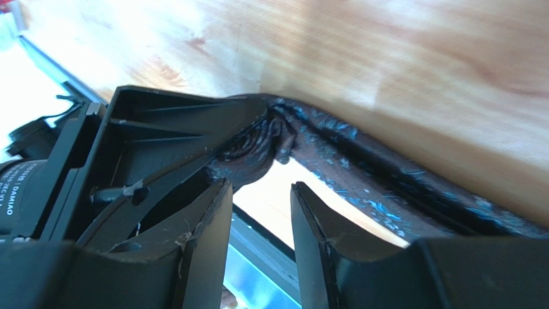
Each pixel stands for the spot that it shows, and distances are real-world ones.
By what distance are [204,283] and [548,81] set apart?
0.106m

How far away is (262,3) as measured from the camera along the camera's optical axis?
0.460 ft

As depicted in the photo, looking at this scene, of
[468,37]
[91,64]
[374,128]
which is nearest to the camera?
[468,37]

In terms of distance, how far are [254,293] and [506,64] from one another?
2.019 ft

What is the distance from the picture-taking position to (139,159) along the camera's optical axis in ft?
0.523

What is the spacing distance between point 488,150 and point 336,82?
6.2cm

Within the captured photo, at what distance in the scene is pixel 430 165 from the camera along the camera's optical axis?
5.40 inches

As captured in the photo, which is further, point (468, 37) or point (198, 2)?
point (198, 2)

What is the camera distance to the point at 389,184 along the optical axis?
150 millimetres

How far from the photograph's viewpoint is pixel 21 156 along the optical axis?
1.500 ft

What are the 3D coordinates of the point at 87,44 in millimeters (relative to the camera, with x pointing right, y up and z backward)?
(-213, 125, -357)

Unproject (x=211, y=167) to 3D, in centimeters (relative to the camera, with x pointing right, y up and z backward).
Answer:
(-3.4, -0.7, -17.0)

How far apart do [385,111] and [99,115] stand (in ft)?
0.463

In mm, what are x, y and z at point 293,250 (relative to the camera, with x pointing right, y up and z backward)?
(19, -96, -330)

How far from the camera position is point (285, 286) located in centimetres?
41.4

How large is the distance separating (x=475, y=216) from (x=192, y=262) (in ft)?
0.368

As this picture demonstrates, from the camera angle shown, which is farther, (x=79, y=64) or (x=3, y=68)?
(x=3, y=68)

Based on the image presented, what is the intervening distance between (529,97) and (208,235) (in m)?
0.100

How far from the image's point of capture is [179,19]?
0.635ft

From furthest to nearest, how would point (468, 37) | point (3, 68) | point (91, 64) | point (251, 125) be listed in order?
point (3, 68), point (91, 64), point (251, 125), point (468, 37)

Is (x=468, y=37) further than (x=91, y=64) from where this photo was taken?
No

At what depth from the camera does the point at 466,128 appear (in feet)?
0.378

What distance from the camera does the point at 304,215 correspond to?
0.323 ft
